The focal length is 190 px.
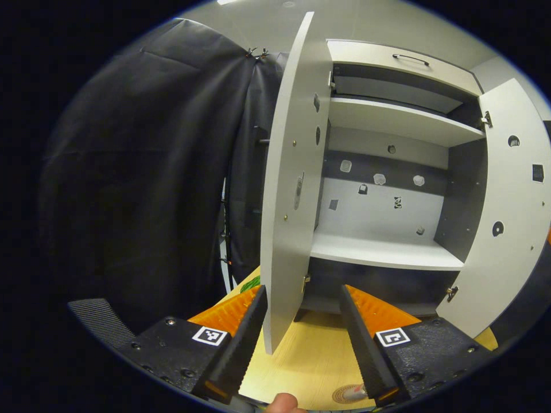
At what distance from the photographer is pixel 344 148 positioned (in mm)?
629

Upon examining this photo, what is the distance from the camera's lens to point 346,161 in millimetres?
634

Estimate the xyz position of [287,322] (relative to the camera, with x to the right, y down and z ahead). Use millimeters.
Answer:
(13, 271, 308)

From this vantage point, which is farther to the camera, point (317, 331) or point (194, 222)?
point (194, 222)

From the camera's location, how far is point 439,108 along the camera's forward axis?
1.260 feet

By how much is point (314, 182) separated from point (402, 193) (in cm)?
45.3

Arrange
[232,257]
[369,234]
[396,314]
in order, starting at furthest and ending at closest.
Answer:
[232,257] → [369,234] → [396,314]

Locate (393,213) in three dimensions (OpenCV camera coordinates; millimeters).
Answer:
(438, 27, 584)

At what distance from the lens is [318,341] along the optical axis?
0.381m

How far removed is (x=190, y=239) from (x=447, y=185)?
3.343 feet

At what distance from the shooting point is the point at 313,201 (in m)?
0.347

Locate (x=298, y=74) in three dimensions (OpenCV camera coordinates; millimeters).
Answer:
(17, -166, 152)

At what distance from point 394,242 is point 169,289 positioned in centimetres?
84.4

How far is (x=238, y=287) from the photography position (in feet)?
2.396

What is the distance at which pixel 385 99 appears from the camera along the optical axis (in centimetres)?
51.1

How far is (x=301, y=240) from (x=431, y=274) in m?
0.534

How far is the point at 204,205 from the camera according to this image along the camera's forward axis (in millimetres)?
710

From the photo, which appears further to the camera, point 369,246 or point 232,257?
point 232,257

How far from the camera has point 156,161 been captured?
1.553 feet

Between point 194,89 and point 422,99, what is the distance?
0.830 m

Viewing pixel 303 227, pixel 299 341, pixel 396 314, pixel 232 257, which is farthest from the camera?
pixel 232 257

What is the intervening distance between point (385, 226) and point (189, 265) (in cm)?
80.8

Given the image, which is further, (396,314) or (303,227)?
(303,227)
